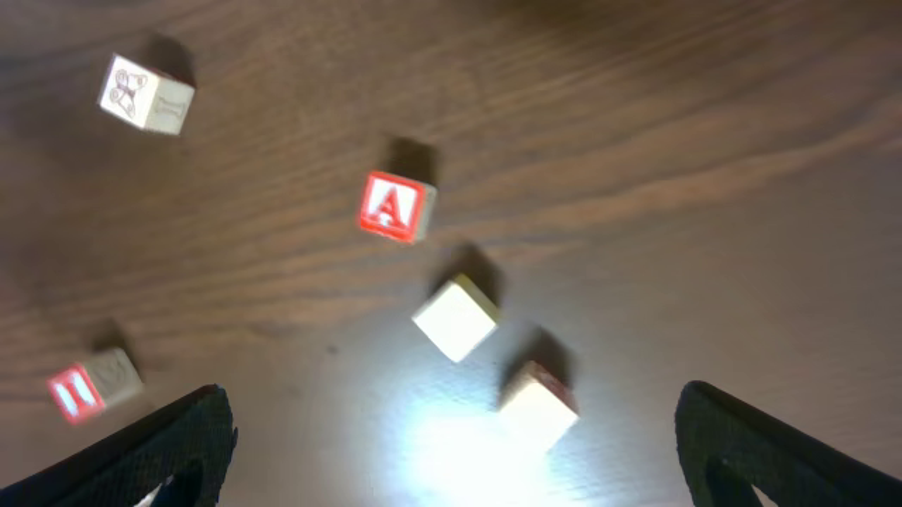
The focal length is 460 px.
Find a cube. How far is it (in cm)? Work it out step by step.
Position in the image: (145, 97)
Edges: (133, 126), (155, 71)
Size in pixels = √((155 − 133)² + (126 − 71)²) = 59 px
Actual size ≈ 3.2 cm
Distance = focal length × actual size / size in pixels = 460 × 3.2 / 59 = 24.9 cm
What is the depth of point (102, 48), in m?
0.279
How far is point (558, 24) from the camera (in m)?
0.235
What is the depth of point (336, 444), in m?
0.284
